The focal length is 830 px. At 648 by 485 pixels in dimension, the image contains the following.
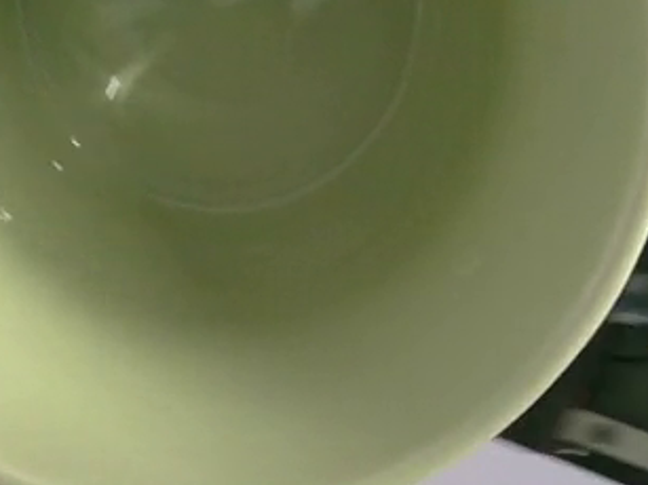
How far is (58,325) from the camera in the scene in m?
0.107

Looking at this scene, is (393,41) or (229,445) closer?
(229,445)

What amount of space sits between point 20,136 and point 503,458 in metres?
0.700

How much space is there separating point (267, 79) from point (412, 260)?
0.165 ft

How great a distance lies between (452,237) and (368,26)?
0.161 feet

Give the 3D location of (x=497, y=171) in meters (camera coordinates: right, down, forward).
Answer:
(0.023, -0.009, 0.114)

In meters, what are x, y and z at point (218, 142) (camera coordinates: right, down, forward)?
(-0.019, -0.018, 0.154)

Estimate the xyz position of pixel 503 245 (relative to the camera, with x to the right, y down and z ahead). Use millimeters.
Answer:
(22, 1, 105)

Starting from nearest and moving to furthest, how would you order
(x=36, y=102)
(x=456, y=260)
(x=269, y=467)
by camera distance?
(x=269, y=467), (x=456, y=260), (x=36, y=102)

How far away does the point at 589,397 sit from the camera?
22.2 centimetres

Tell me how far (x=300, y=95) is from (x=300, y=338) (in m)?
0.052

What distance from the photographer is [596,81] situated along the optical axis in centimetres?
9.5

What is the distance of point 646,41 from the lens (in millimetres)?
85

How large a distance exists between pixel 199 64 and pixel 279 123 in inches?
0.69

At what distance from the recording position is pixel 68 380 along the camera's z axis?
0.320 feet

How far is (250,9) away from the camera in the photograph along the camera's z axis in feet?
0.491

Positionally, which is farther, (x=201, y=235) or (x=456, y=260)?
(x=201, y=235)

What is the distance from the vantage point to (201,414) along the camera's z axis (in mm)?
100

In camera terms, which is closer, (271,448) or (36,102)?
(271,448)

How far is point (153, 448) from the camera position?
90mm

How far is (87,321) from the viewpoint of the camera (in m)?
0.112

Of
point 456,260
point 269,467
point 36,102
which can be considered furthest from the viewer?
point 36,102
